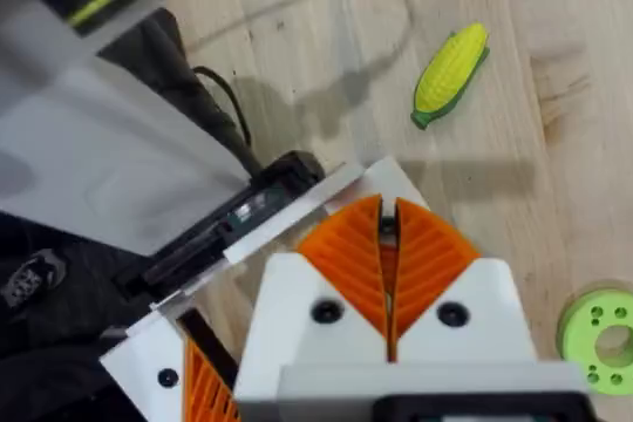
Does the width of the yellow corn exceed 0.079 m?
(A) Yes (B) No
(B)
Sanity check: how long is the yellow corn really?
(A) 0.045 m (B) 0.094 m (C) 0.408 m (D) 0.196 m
(B)
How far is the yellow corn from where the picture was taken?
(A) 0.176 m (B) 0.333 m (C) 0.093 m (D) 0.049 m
(B)
